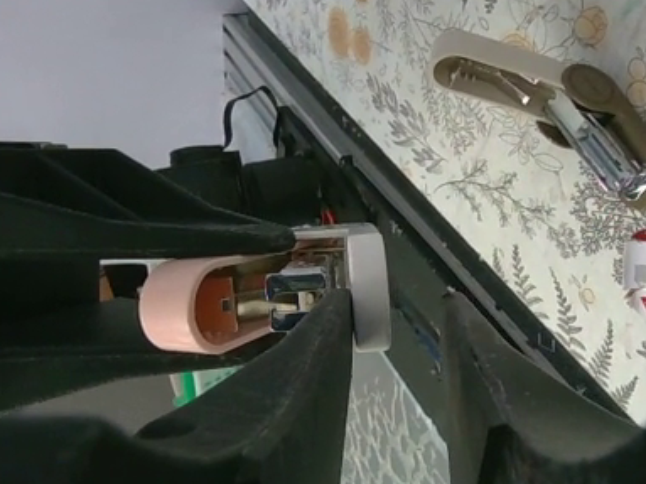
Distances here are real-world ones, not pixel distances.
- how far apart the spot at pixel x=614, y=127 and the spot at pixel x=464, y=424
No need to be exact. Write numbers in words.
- twenty-one centimetres
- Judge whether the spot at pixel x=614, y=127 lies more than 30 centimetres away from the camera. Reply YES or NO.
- NO
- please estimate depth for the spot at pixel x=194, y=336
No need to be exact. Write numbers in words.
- fifteen centimetres
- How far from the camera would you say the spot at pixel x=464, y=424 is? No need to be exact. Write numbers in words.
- nine centimetres
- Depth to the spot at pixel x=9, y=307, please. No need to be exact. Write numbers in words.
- nineteen centimetres
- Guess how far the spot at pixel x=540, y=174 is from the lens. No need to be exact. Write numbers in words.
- thirty-two centimetres
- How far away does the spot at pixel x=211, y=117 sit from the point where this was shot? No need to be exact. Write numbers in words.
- eighty-seven centimetres
